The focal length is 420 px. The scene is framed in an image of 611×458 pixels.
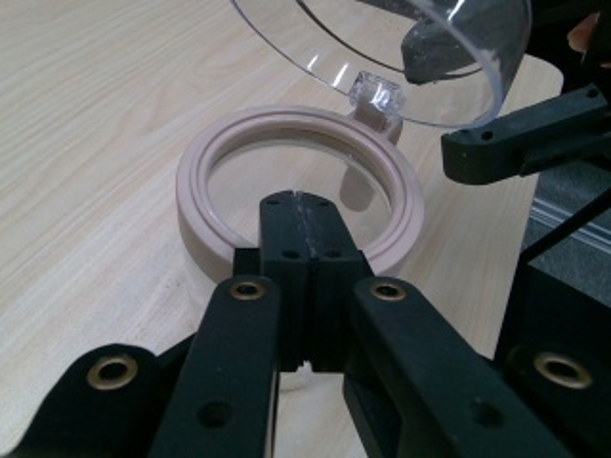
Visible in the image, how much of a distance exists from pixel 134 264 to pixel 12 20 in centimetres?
29.1

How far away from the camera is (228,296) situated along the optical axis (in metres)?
0.073

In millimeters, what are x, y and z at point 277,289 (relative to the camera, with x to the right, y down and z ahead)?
(-5, 11, 76)

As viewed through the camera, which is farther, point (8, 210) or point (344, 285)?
point (8, 210)

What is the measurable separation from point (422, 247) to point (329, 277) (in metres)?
0.175

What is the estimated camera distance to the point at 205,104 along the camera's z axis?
0.987 ft

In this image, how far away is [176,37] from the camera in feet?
1.160

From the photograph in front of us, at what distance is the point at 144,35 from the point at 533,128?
0.339m

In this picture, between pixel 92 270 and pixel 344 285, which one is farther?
pixel 92 270

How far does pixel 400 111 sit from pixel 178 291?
0.133 metres

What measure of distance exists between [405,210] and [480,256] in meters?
0.149

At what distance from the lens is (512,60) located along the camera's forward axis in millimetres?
122

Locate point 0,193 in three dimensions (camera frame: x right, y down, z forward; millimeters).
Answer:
(-175, -20, 222)

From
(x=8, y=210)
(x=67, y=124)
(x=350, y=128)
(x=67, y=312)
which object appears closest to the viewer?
(x=350, y=128)

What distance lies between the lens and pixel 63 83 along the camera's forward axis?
11.53 inches

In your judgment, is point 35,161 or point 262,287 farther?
point 35,161

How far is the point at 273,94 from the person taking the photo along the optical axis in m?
0.320

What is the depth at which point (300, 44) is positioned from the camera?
166mm

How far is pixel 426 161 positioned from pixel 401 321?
24.6cm

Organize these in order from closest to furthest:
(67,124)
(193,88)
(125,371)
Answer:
(125,371)
(67,124)
(193,88)

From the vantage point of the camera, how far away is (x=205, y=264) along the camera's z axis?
110mm

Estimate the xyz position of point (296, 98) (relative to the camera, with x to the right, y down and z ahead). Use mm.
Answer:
(-7, -101, 322)

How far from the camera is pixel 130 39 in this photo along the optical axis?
342 mm
